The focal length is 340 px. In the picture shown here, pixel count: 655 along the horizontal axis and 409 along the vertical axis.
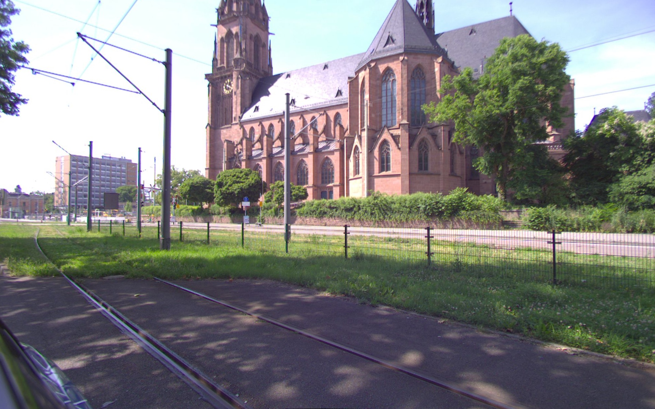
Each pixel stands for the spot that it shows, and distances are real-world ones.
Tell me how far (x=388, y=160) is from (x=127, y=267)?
35.5 metres

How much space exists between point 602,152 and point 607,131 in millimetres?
6578

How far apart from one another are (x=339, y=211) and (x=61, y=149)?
2539cm

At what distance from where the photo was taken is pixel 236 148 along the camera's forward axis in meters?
67.0

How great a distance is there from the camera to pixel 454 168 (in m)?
42.7

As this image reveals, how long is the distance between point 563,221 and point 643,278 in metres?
22.1

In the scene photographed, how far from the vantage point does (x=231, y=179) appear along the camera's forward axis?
49860mm

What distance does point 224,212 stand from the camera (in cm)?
5259

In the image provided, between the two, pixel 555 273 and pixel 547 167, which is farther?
pixel 547 167

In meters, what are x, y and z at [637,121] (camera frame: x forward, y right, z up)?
(25.27, 23.40, 5.89)

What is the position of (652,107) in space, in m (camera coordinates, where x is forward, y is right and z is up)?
(54.75, 53.03, 14.96)

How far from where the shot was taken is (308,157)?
57.7 metres

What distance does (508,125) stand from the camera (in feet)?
103

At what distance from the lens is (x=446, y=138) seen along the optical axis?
4038 cm

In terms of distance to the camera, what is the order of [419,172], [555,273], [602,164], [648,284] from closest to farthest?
1. [648,284]
2. [555,273]
3. [602,164]
4. [419,172]

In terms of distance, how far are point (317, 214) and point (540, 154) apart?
23092 millimetres

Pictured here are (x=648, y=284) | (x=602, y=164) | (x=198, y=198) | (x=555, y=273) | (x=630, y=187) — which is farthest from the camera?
(x=198, y=198)

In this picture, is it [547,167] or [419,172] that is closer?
[547,167]

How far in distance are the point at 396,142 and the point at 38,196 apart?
67.1 m

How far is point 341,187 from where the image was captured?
2175 inches

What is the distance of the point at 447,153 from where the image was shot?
40.3 meters

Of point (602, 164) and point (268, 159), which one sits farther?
point (268, 159)

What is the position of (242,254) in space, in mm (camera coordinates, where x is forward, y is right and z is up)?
(12066, -2839, -1747)
